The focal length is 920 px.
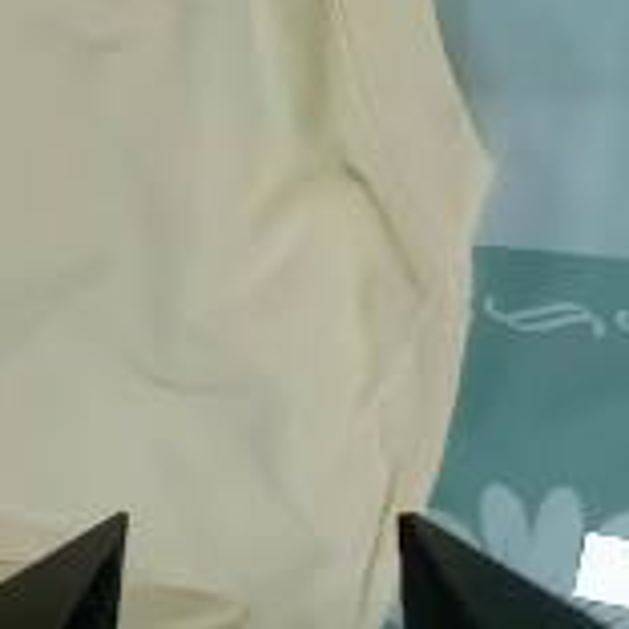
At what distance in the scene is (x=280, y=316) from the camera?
0.927ft

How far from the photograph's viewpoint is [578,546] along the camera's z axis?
286 mm

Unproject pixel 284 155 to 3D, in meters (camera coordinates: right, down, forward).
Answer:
(-0.009, -0.045, 0.265)

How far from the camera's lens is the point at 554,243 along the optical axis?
10.06 inches

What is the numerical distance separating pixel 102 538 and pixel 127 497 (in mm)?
150

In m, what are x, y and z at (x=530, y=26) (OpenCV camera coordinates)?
(0.053, -0.071, 0.238)

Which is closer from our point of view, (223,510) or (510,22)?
(510,22)

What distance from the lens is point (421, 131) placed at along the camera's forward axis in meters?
0.25

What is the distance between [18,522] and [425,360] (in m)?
0.17

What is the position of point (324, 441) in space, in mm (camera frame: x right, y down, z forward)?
(3, 41, 295)

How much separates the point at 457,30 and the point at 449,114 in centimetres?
2.1

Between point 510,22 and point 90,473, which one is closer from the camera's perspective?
point 510,22

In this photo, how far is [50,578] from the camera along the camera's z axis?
0.498 feet

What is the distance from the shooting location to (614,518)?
28.0cm

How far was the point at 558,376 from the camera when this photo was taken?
0.27 metres

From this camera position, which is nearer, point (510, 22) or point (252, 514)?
point (510, 22)

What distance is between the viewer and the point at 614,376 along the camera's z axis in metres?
0.27

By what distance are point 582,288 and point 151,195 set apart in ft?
0.42

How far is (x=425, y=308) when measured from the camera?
270 millimetres

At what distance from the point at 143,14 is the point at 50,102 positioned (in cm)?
4.0

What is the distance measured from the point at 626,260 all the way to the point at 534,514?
84mm
